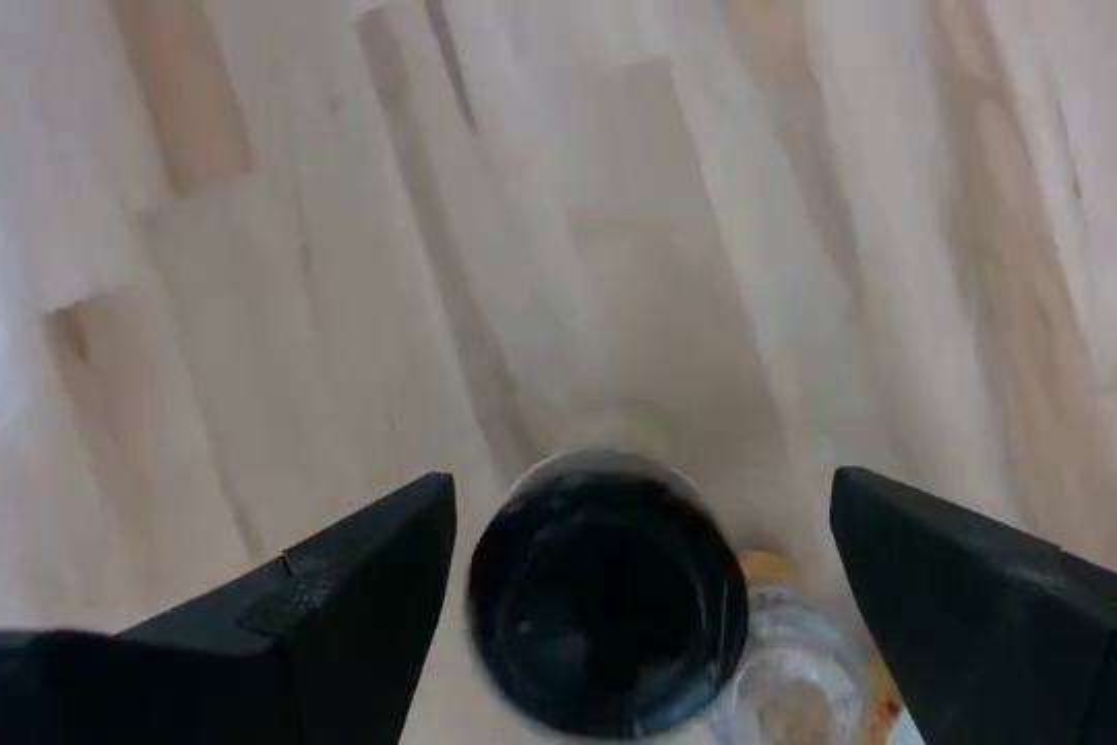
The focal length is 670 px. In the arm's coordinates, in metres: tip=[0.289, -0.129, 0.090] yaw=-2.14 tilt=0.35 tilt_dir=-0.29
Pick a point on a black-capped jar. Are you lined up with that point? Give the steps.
Black-capped jar: pixel (609, 597)
Where the gripper would land: (638, 495)
Error right in the image ~ -0.004 m
Error up in the image ~ -0.013 m
Image right, in the arm's axes = (cos(yaw), sin(yaw)) = (cos(-2.14), sin(-2.14)) = (-0.539, -0.842)
Image up, in the arm's axes = (-sin(yaw), cos(yaw)) = (0.842, -0.539)
Move = error right * image right + error up * image up = -0.004 * (-0.539, -0.842) + (-0.013) * (0.842, -0.539) = (-0.009, 0.010) m
Goal = tip + move = (0.289, -0.129) + (-0.009, 0.010) = (0.280, -0.119) m
Length of the move = sqrt((-0.009)**2 + 0.010**2) = 0.013 m
Lined up (within 0.02 m)? 0.013 < 0.02, so yes
